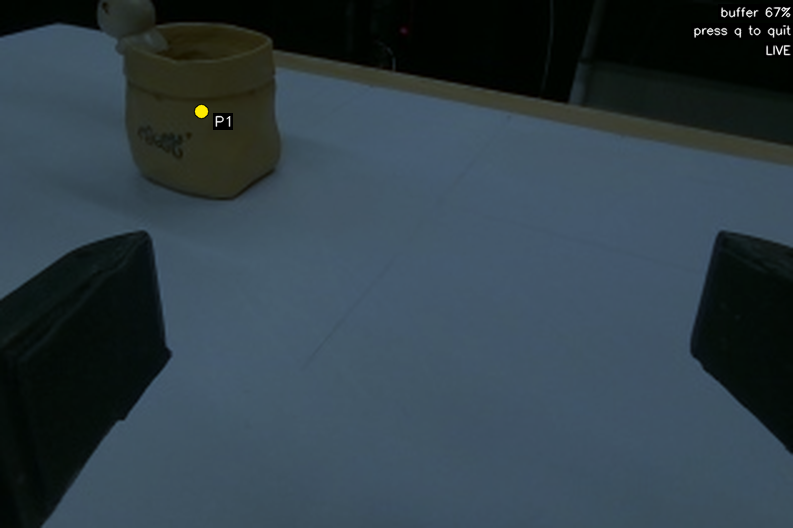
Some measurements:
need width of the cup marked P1 Best guess: 7.8 centimeters.
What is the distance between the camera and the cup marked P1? 26.8 centimeters.
